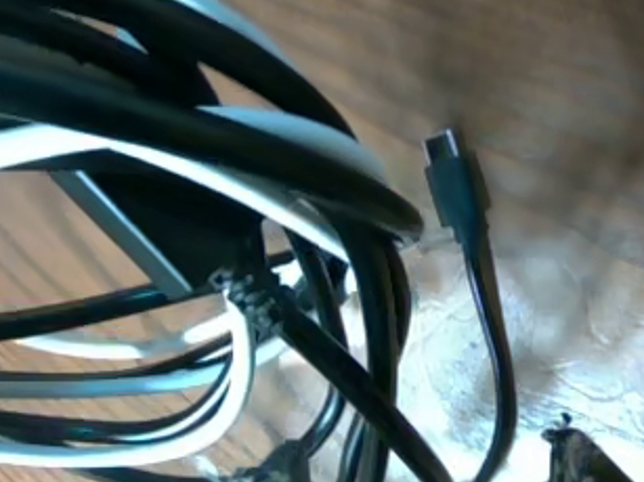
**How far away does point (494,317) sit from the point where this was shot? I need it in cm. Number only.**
16.3

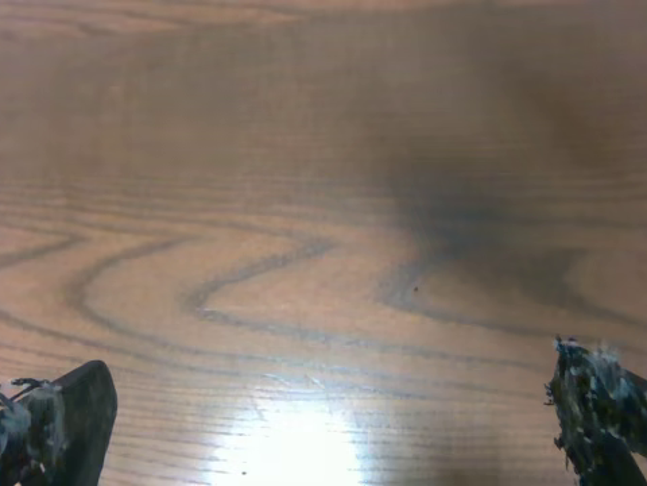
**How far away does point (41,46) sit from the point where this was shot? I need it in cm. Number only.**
37.8

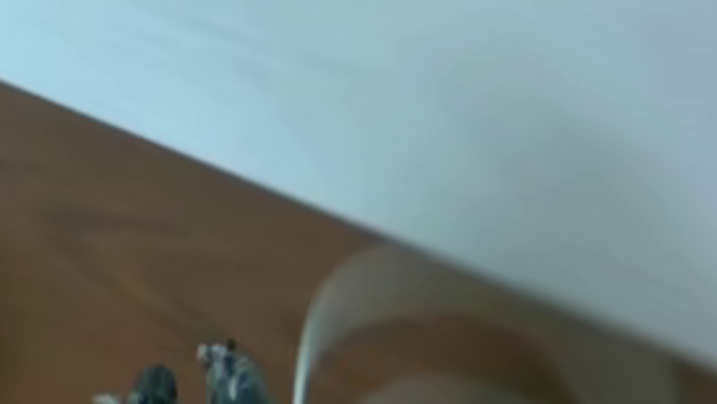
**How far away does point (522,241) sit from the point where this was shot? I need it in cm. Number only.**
60.0

